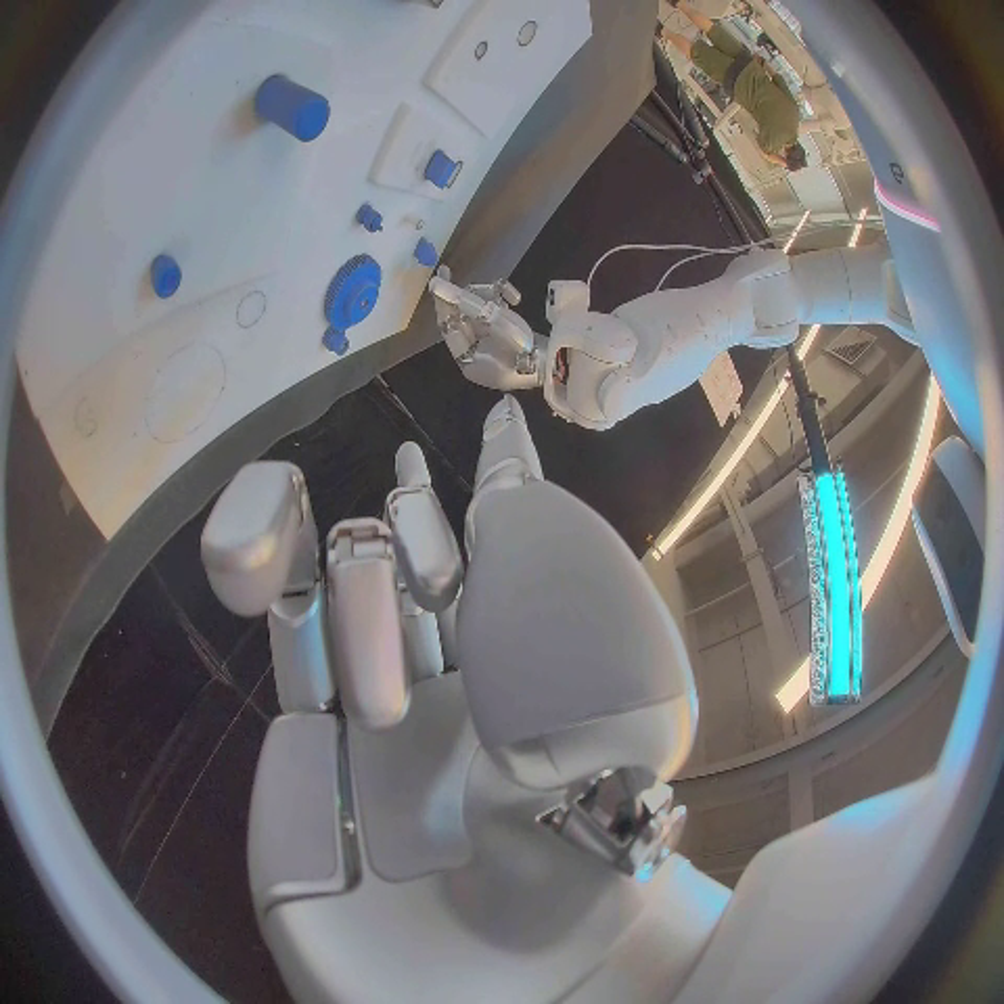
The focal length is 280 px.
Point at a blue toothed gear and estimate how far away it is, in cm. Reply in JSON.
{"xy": [350, 298], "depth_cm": 19.6}
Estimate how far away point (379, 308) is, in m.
0.279
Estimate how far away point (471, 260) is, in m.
0.396
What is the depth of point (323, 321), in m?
0.206
